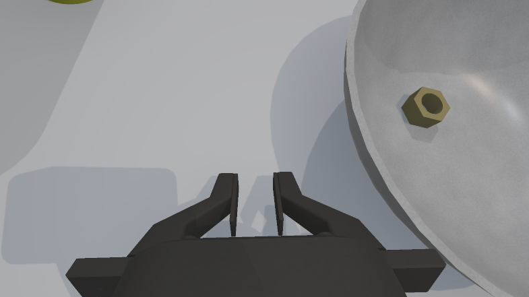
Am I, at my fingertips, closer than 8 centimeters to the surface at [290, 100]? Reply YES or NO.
YES.
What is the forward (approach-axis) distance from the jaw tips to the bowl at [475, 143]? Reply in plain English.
Along the tool axis, the bowl at [475, 143] sits beyond the tool tip by 3.3 centimeters.
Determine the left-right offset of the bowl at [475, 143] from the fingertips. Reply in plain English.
The sideways correction needed to align the end effector with the bowl at [475, 143] is 13.1 centimeters to the right.
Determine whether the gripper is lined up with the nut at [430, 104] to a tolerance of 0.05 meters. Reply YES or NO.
NO.
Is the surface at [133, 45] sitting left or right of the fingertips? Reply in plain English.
With respect to the fingers, the surface at [133, 45] is located on the left.
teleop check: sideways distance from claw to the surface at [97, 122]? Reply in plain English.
The left/right displacement of the surface at [97, 122] relative to the tool tip is 7.8 centimeters to the left.
